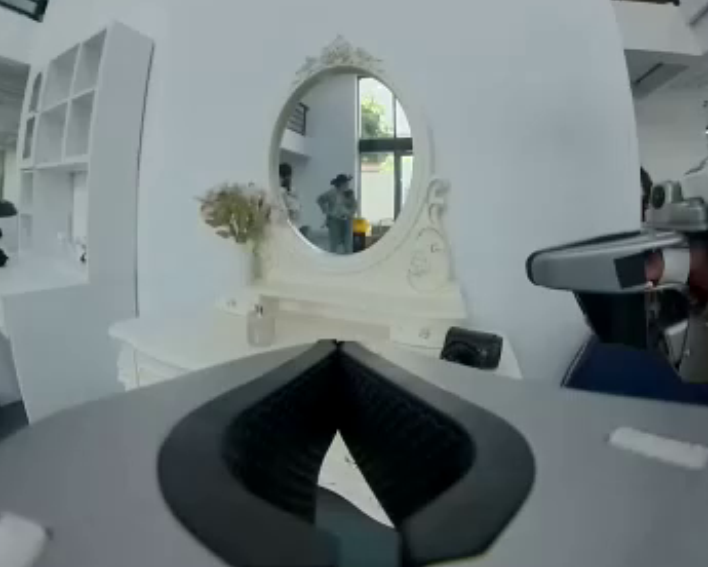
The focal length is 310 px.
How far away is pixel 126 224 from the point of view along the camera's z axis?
118.8 centimetres

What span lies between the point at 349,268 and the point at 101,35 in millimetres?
1490

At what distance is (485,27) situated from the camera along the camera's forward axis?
65.8 centimetres

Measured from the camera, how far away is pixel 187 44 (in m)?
0.95

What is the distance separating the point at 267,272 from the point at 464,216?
63.3cm

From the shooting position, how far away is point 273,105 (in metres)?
0.88

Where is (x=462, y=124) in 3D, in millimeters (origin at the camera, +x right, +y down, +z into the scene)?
(307, -420, 747)

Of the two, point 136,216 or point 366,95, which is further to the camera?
point 136,216

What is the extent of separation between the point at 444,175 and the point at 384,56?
1.336 ft

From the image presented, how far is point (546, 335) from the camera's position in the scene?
80.9 centimetres

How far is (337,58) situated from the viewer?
2.474 ft

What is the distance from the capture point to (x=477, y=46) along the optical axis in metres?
0.68

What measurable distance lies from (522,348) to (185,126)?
1.41 metres

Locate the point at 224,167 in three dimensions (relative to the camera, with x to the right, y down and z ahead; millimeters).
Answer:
(-468, -402, 999)

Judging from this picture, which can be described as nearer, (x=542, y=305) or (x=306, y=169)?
(x=542, y=305)

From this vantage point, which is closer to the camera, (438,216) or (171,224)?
(438,216)

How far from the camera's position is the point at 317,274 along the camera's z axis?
94.9cm

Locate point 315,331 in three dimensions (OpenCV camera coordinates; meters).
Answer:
(-0.104, 0.132, 0.852)

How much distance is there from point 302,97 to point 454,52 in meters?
0.50

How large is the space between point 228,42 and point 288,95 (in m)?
0.43

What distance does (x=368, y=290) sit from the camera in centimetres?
91.2
